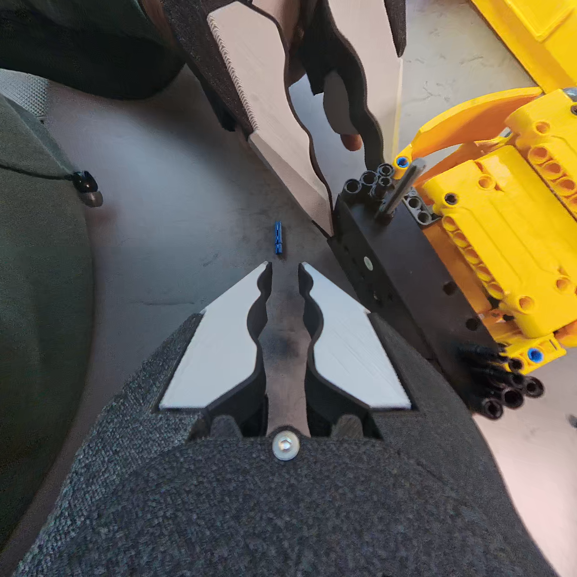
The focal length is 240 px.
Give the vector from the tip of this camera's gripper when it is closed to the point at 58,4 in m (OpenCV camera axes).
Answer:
(-0.158, -0.180, 0.014)

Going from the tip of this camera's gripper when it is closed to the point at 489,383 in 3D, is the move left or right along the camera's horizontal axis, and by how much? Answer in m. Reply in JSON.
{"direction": "right", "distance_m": 0.071}

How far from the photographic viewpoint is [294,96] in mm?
203

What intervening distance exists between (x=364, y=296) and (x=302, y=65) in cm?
14.2

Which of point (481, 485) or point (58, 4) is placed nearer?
point (481, 485)

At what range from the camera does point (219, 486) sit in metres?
0.046

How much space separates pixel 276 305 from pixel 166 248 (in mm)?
86

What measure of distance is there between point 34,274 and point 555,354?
251 millimetres

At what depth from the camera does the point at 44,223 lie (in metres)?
0.148

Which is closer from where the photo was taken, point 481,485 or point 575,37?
point 481,485

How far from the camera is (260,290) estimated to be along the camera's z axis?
0.111 meters

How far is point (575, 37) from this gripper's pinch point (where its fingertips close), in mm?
276

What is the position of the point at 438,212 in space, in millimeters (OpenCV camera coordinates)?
(65, -33, 104)

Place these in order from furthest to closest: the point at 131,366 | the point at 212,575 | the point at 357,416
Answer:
the point at 131,366 → the point at 357,416 → the point at 212,575

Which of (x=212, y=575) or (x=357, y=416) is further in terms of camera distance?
(x=357, y=416)

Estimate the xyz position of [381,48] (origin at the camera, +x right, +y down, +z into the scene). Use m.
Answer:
(0.041, -0.106, 0.106)

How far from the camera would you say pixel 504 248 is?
0.094 metres

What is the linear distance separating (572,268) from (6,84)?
1.238ft

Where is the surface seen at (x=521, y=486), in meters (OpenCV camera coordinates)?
(0.147, 0.124, 0.152)

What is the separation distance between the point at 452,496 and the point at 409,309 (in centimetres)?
6.4

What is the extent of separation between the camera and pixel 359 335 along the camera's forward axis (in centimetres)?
8.5

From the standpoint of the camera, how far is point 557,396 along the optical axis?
166 mm

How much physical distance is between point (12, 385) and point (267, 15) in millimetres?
210

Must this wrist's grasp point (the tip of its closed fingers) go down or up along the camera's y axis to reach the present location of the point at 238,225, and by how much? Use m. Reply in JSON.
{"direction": "up", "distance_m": 0.031}

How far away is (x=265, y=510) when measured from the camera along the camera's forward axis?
4.3 cm

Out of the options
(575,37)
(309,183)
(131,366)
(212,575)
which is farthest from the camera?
(575,37)

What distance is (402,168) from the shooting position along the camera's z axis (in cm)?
10.4
